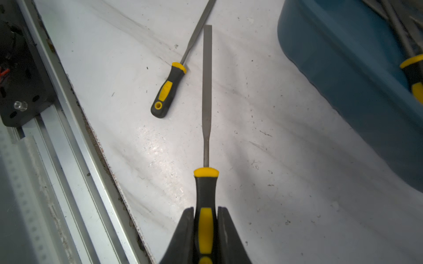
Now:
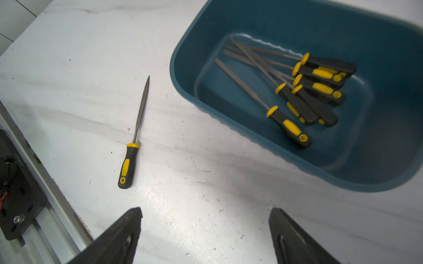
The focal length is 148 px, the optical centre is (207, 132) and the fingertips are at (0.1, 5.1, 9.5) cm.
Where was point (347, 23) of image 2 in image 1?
out of view
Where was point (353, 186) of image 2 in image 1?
out of view
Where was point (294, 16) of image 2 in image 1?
out of view
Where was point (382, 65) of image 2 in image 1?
out of view
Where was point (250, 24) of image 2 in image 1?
out of view
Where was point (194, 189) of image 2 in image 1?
[244, 149]
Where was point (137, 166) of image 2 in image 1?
[177, 97]
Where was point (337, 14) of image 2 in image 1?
out of view
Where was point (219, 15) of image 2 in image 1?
out of view
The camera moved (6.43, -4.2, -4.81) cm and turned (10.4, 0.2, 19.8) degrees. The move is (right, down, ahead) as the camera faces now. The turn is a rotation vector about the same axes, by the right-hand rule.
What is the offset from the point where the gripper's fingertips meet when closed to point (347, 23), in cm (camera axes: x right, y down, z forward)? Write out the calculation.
Same point in image 1: out of view, so can't triangulate
Estimated depth ≈ 17.0 cm
Right of the camera ≈ 16.2 cm
Down from the camera ≈ -11.7 cm
Offset = (right, down, depth) - fingertips = (16.2, -11.7, 17.0) - (0.1, 5.1, 9.5) = (16.1, -16.8, 7.5) cm
Between the fingers? no
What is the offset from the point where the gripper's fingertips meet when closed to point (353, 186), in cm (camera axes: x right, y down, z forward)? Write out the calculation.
Same point in image 1: out of view, so can't triangulate
Estimated depth ≈ 11.9 cm
Right of the camera ≈ 11.9 cm
Down from the camera ≈ 4.1 cm
Offset = (right, down, depth) - fingertips = (11.9, 4.1, 11.9) - (0.1, 5.1, 9.5) = (11.8, -1.0, 2.4) cm
Between the fingers? no
